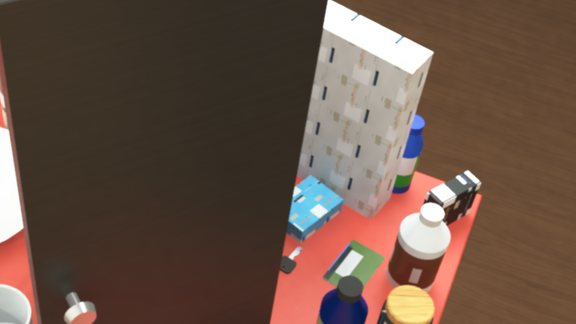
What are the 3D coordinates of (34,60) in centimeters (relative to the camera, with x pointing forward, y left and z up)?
(59.2, 16.6, 6.7)

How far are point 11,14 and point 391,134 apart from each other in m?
0.71

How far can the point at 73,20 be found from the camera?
1.925 feet

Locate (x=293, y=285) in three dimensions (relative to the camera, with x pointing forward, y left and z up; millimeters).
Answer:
(1227, -7, -167)

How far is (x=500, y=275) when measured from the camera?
2249mm

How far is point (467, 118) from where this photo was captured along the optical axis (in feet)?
8.63

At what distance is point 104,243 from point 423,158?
5.946 ft

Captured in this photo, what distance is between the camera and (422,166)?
8.124 feet

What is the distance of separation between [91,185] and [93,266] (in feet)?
0.34

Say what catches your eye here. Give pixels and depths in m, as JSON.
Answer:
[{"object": "key", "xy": [290, 262], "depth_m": 1.250}, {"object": "card", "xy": [354, 264], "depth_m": 1.263}, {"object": "bottle", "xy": [341, 316], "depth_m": 1.066}, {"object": "jar", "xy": [404, 319], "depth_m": 1.063}]

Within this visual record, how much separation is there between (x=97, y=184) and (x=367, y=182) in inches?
24.70

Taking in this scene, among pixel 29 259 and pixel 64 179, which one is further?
pixel 29 259

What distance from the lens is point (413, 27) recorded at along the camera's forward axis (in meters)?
2.90

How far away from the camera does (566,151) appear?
2.58 metres

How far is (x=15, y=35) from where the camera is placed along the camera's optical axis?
57.0cm

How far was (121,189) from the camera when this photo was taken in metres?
0.73
